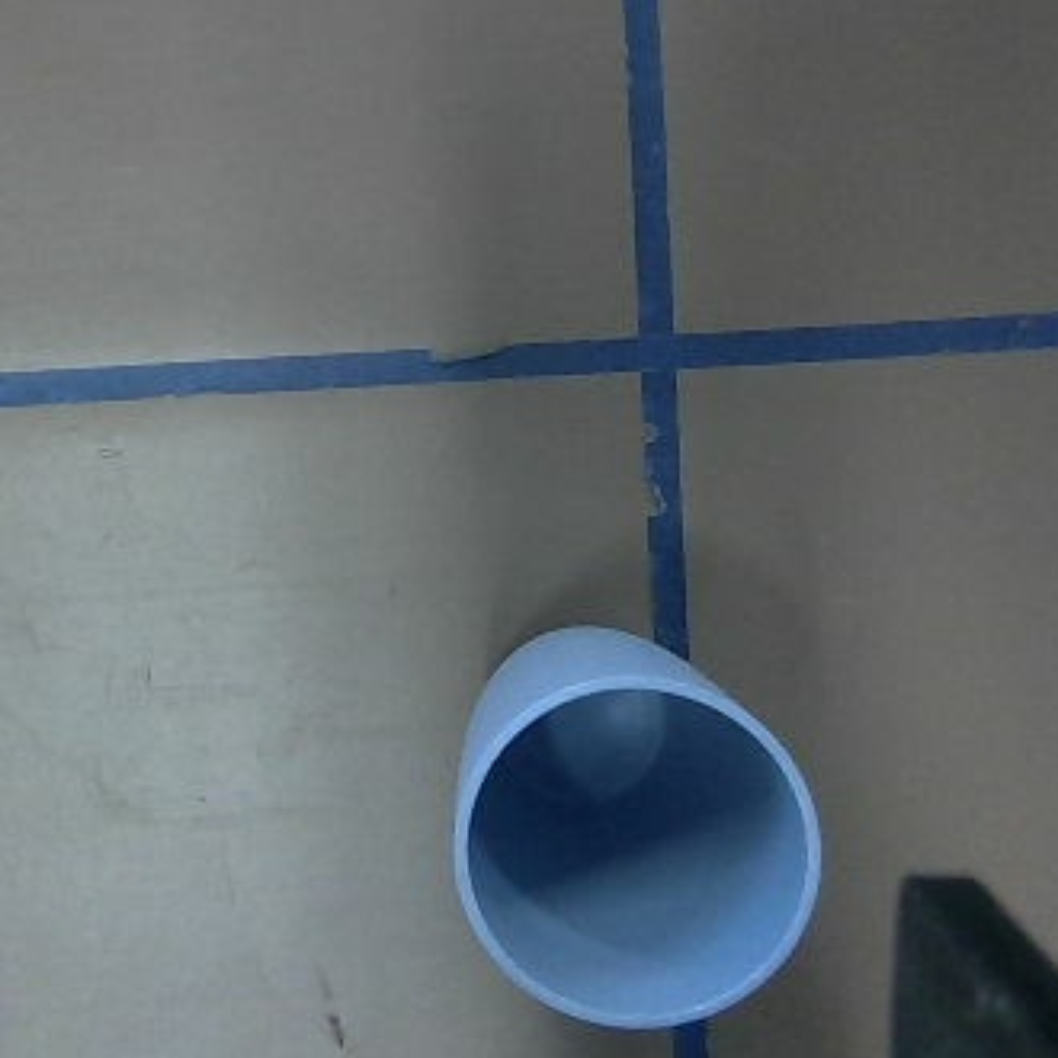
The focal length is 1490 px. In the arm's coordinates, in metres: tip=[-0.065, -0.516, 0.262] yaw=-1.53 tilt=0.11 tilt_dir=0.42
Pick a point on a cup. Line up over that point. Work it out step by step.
Cup: pixel (639, 828)
Spot straight below the gripper: (408, 568)
Gap right in the image ≈ 0.063 m
Gap up in the image ≈ -0.071 m
Image right, in the arm's axes = (cos(yaw), sin(yaw)) = (cos(-1.53), sin(-1.53)) = (0.041, -0.999)
Image up, in the arm's axes = (-sin(yaw), cos(yaw)) = (0.999, 0.041)
Move = gap right × image right + gap up × image up = 0.063 × (0.041, -0.999) + (-0.071) × (0.999, 0.041) = (-0.068, -0.066) m
Goal = tip + move = (-0.065, -0.516) + (-0.068, -0.066) = (-0.133, -0.582) m
Distance to move = √((-0.068)² + (-0.066)²) = 0.095 m
Lined up before moving (within 0.02 m)? 0.095 ≥ 0.02, so no
